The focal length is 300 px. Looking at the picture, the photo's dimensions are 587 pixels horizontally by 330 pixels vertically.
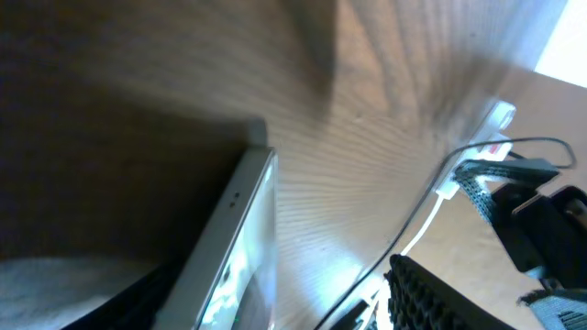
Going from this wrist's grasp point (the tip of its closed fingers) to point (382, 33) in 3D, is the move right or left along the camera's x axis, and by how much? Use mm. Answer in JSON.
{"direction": "right", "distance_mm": 34}

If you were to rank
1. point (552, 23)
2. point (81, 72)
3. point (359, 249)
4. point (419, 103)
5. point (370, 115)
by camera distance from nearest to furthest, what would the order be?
point (81, 72)
point (370, 115)
point (419, 103)
point (359, 249)
point (552, 23)

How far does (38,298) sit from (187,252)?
38mm

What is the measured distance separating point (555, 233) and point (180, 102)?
283 mm

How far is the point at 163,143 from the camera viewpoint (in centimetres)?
6.7

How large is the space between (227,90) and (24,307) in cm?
6.4

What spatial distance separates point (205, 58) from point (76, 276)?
0.192 feet

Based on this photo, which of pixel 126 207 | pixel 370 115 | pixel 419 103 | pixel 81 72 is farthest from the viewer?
pixel 419 103

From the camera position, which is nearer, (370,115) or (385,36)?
(385,36)

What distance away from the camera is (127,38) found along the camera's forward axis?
0.05 metres

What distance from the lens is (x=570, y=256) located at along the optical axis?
0.21m

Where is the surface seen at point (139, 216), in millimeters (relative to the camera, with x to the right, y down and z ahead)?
(-39, 13, 73)

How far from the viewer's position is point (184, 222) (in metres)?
0.09

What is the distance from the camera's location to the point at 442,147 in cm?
36.3

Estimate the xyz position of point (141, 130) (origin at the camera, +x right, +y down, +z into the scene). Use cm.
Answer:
(-3.2, -0.7, 6.2)

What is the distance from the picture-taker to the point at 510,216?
0.25 meters

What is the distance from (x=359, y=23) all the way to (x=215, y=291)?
3.57 inches

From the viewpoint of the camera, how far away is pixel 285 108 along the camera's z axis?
94 mm

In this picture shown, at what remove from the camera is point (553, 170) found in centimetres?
22.7

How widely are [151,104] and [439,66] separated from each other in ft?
0.60

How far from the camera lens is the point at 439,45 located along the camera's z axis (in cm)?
16.8

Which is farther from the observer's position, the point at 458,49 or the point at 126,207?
the point at 458,49

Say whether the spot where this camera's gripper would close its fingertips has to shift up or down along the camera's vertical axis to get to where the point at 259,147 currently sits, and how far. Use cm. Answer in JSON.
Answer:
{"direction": "up", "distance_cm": 3.9}

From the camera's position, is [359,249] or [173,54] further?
[359,249]

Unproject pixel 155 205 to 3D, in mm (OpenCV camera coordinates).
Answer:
(-36, 10, 75)

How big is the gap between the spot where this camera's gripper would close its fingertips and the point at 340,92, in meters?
0.07

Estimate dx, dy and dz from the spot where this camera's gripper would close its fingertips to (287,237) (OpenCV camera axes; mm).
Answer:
(-3, 3, 56)
